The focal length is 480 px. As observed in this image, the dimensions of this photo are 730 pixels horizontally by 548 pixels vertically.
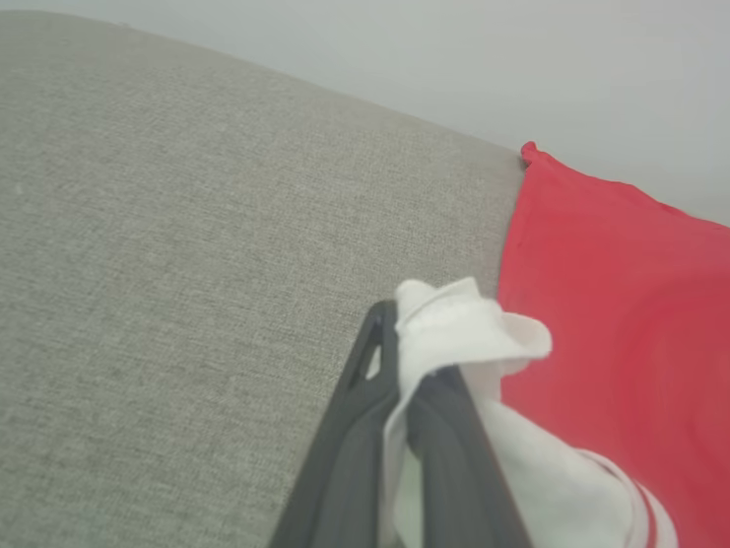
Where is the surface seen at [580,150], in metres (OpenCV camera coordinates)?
(0.269, -0.156, 0.579)

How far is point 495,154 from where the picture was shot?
0.39 metres

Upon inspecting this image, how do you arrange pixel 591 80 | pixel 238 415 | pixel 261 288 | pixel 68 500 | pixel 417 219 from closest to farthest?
1. pixel 68 500
2. pixel 238 415
3. pixel 261 288
4. pixel 417 219
5. pixel 591 80

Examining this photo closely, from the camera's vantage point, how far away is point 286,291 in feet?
0.68

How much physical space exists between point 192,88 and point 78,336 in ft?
0.72

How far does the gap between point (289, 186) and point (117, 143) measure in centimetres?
8.9

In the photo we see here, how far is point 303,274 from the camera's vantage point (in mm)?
219

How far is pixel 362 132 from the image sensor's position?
1.148 ft

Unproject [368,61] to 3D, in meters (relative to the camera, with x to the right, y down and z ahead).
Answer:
(0.004, -0.246, 0.562)

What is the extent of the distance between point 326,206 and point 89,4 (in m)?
0.52

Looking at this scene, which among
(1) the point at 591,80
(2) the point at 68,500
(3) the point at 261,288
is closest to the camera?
(2) the point at 68,500

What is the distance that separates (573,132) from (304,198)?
43.9 centimetres

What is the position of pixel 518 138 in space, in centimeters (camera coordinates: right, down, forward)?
(19.0, -16.9, 58.2)

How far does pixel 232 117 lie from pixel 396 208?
124 mm

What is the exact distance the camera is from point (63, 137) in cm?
25.7

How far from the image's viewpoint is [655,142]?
1.819 ft

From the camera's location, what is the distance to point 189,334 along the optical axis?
184 mm

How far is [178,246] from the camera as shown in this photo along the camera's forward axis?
8.45 inches

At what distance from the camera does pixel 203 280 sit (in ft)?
0.67

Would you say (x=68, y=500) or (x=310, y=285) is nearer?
(x=68, y=500)

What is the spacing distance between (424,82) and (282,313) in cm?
44.9

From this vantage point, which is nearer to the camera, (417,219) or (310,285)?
(310,285)

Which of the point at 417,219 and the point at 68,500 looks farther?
the point at 417,219
